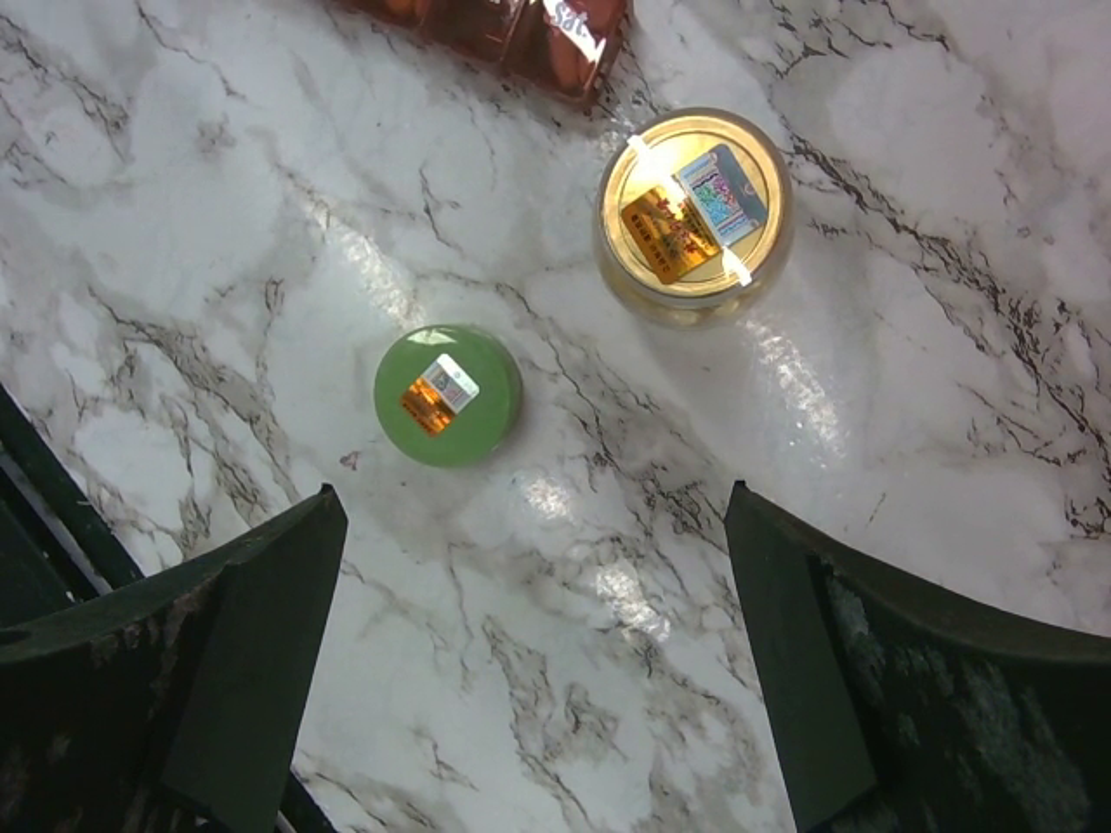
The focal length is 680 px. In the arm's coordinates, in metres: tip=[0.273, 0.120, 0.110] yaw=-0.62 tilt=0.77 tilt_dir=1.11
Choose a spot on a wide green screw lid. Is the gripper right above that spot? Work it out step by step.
Wide green screw lid: at (448, 380)
Spot straight below the gripper: (584, 443)
Error right in the image ≈ -0.044 m
Error up in the image ≈ 0.024 m
Image right, in the arm's axes = (cos(yaw), sin(yaw)) = (cos(-0.62), sin(-0.62)) = (0.814, -0.581)
Image up, in the arm's axes = (-sin(yaw), cos(yaw)) = (0.581, 0.814)
Move = error right · image right + error up · image up = -0.044 · (0.814, -0.581) + 0.024 · (0.581, 0.814) = (-0.022, 0.045) m
Target = tip + move = (0.273, 0.120) + (-0.022, 0.045) = (0.251, 0.165) m
Distance to move = √((-0.022)² + 0.045²) = 0.050 m
Lined up (within 0.02 m)? 0.050 ≥ 0.02, so no
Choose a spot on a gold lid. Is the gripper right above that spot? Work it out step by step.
Gold lid: at (719, 259)
Spot straight below the gripper: (584, 443)
Error right in the image ≈ 0.040 m
Error up in the image ≈ 0.053 m
Image right, in the arm's axes = (cos(yaw), sin(yaw)) = (cos(-0.62), sin(-0.62)) = (0.814, -0.581)
Image up, in the arm's axes = (-sin(yaw), cos(yaw)) = (0.581, 0.814)
Move = error right · image right + error up · image up = 0.040 · (0.814, -0.581) + 0.053 · (0.581, 0.814) = (0.063, 0.020) m
Target = tip + move = (0.273, 0.120) + (0.063, 0.020) = (0.336, 0.140) m
Distance to move = √(0.063² + 0.020²) = 0.066 m
Lined up (within 0.02 m)? 0.066 ≥ 0.02, so no
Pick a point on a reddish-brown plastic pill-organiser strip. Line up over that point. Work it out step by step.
Reddish-brown plastic pill-organiser strip: at (561, 44)
Spot straight below the gripper: (584, 443)
Error right in the image ≈ -0.003 m
Error up in the image ≈ 0.126 m
Image right, in the arm's axes = (cos(yaw), sin(yaw)) = (cos(-0.62), sin(-0.62)) = (0.814, -0.581)
Image up, in the arm's axes = (-sin(yaw), cos(yaw)) = (0.581, 0.814)
Move = error right · image right + error up · image up = -0.003 · (0.814, -0.581) + 0.126 · (0.581, 0.814) = (0.071, 0.104) m
Target = tip + move = (0.273, 0.120) + (0.071, 0.104) = (0.344, 0.224) m
Distance to move = √(0.071² + 0.104²) = 0.126 m
Lined up before the move (within 0.02 m)? 0.126 ≥ 0.02, so no
